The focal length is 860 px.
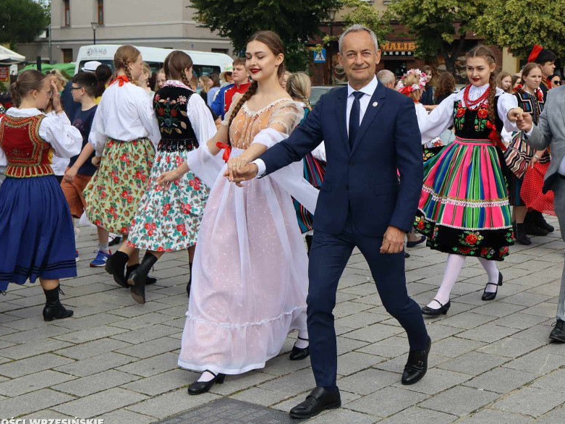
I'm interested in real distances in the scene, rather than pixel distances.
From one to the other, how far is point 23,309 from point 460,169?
3498 mm

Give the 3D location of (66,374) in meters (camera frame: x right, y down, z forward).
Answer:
(-1.25, 0.94, 5.07)

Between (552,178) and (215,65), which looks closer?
(552,178)

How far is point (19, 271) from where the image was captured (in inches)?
242

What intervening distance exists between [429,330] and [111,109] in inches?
133

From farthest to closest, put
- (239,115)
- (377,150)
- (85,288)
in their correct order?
1. (85,288)
2. (239,115)
3. (377,150)

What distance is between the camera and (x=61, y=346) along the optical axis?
5.65 metres

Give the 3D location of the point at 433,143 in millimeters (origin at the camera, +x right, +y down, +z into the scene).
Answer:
(1637, -741, 9289)

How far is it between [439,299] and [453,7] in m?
30.9

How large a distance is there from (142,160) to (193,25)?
145 ft

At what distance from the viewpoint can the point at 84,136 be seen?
9327 mm

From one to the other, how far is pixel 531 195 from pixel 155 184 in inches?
165

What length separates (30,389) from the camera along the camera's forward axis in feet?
15.8

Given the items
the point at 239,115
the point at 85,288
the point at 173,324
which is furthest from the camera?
the point at 85,288

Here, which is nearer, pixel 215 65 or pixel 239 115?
pixel 239 115

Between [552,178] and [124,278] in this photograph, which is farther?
[124,278]

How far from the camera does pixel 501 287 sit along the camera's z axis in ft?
23.9

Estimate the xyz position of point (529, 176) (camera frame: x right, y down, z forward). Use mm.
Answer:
(2656, -385, 9200)

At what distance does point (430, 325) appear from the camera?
6057mm

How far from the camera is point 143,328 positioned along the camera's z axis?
610 cm

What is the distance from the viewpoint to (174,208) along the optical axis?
22.7 feet

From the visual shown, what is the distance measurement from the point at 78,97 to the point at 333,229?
5691 millimetres

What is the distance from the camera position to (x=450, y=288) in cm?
635
